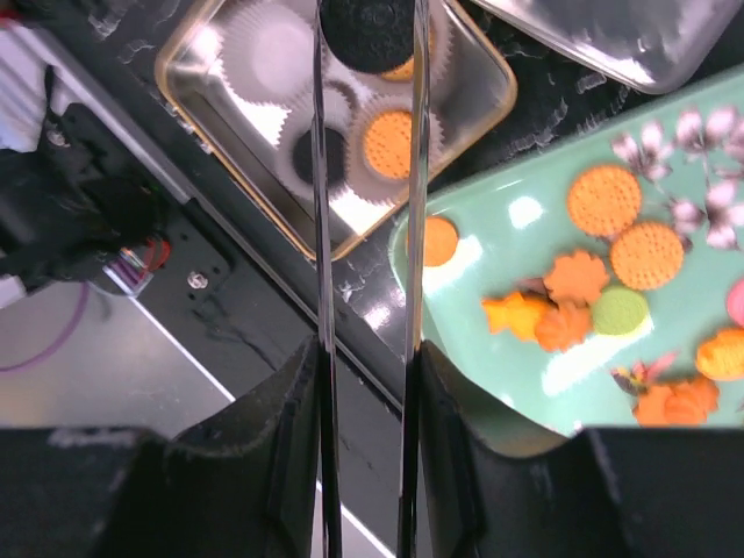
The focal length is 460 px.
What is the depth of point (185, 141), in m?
0.40
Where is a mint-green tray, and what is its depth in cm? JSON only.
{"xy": [509, 217], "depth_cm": 34.3}
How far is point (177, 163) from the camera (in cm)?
40.8
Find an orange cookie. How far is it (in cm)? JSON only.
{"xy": [646, 255], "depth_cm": 31.9}
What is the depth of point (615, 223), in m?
0.32
